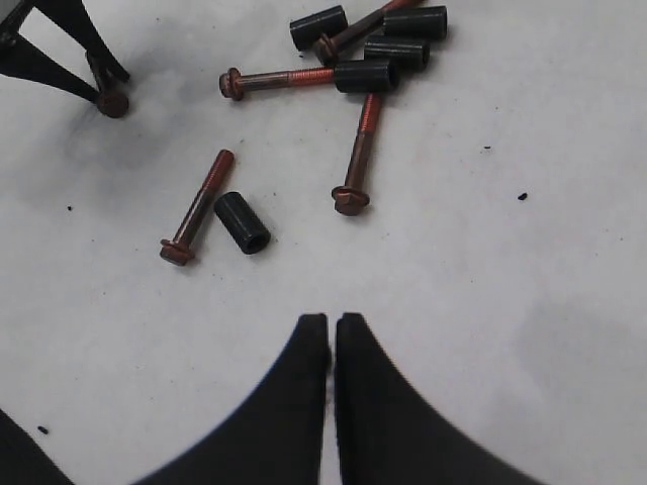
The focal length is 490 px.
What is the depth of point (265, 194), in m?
0.282
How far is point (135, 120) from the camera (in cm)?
33.7
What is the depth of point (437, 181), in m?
0.252
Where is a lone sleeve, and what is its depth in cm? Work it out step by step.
Pixel: (244, 223)
Edges: (222, 195), (261, 250)
Apparent size = √((261 − 222)² + (250 − 195)²) = 67 px
Actual size ≈ 3.7 cm
Distance from the camera = focal length × actual size / apparent size = 490 × 3.7 / 67 = 27.1 cm
